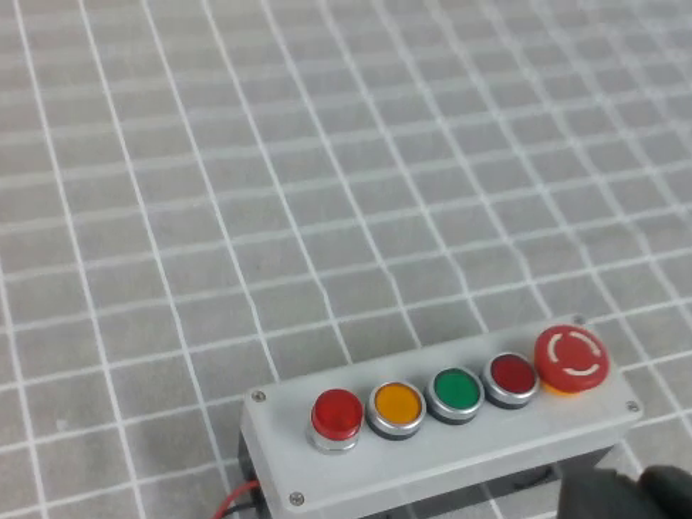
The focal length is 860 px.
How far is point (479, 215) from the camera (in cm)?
63.4
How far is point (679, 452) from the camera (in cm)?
52.8
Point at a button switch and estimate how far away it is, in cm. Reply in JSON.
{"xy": [510, 377], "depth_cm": 44.2}
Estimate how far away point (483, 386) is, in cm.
44.6
